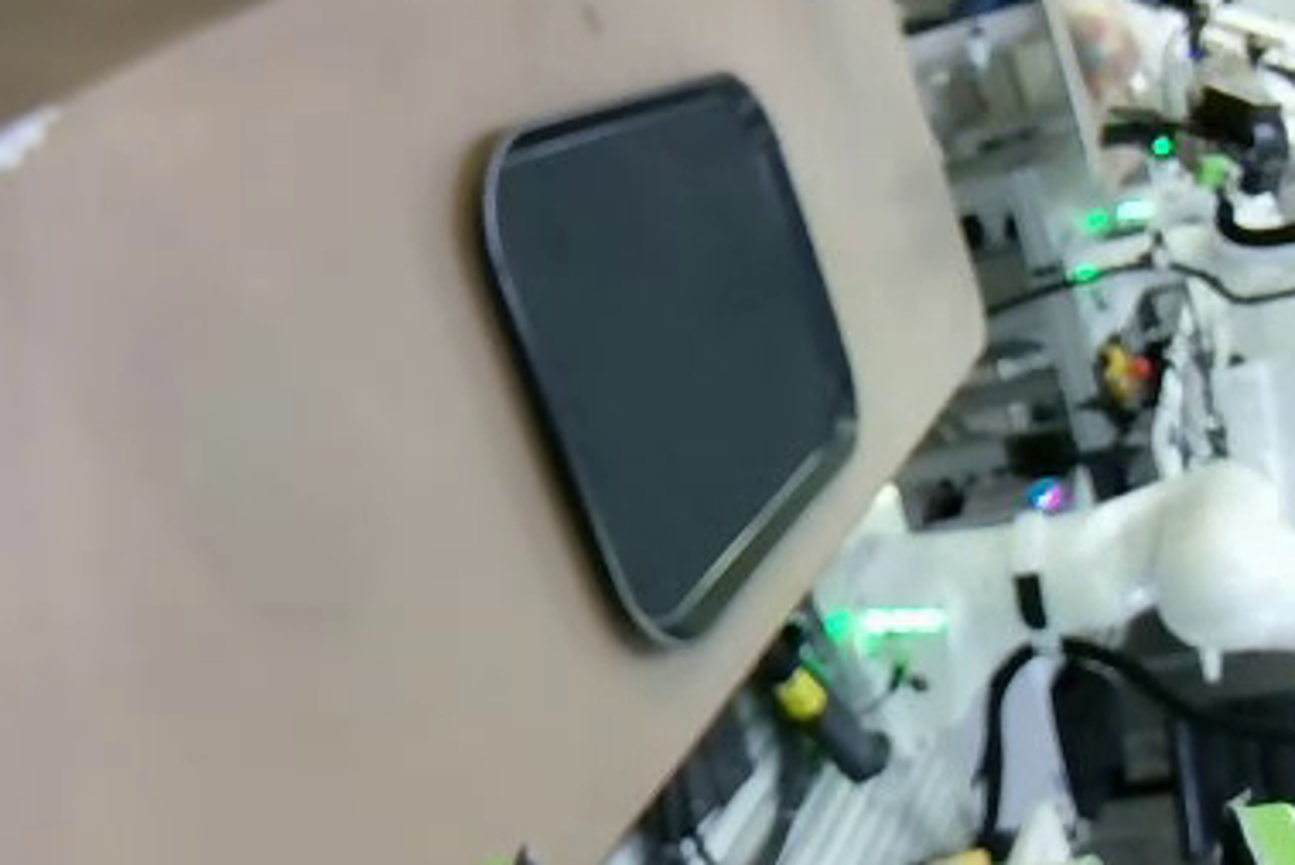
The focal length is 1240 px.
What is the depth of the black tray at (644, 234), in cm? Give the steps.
Actual size ~ 25.7 cm
Edges: (600, 111), (753, 568)
Apparent size = sqrt((753 - 600)**2 + (568 - 111)**2) = 482 px
Distance = focal length * actual size / apparent size = 1240 * 25.7 / 482 = 66.1 cm
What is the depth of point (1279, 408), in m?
2.296
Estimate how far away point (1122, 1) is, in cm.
212.5
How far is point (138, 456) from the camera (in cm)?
34.7
